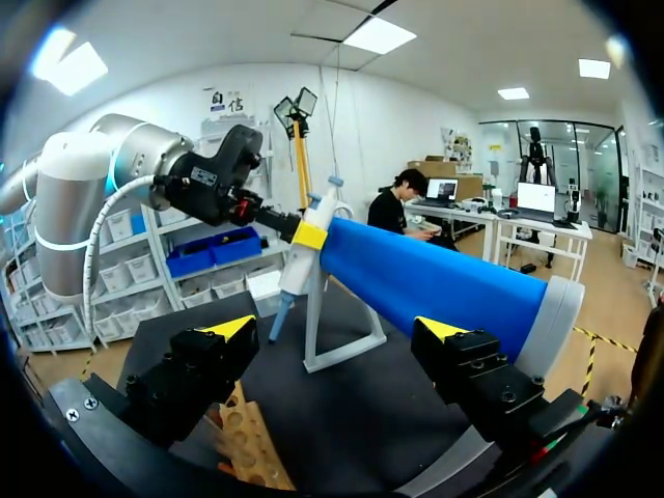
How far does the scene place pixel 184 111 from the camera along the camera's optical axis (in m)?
1.573

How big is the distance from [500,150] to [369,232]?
5891mm

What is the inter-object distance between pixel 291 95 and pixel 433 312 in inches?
107.10

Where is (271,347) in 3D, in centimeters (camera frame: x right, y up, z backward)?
(-13.9, -22.5, -41.7)

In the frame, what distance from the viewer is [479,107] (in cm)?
362.0

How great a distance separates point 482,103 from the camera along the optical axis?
10.922 ft

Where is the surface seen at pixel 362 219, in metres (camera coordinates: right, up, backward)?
(0.349, 0.304, -2.898)

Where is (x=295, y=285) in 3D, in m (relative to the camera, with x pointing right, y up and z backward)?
(-0.049, -0.052, -0.254)

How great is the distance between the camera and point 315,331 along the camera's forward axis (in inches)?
13.09

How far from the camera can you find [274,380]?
32.8 centimetres

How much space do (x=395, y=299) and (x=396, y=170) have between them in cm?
323.0

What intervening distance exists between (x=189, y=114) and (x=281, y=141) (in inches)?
43.85

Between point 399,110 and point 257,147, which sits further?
point 399,110

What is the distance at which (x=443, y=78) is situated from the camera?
2.516 meters

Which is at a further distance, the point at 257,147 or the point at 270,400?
the point at 270,400

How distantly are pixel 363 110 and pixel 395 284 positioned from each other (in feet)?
10.114

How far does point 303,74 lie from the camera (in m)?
2.105

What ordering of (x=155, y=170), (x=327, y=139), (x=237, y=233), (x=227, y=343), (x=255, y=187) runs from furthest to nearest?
1. (x=327, y=139)
2. (x=237, y=233)
3. (x=255, y=187)
4. (x=155, y=170)
5. (x=227, y=343)

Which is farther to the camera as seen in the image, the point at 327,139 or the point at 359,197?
the point at 359,197

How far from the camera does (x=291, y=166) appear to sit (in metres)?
2.286

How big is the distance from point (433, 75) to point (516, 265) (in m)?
3.007

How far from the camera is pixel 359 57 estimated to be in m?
2.034

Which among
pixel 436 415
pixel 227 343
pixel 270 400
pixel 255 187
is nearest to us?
pixel 227 343
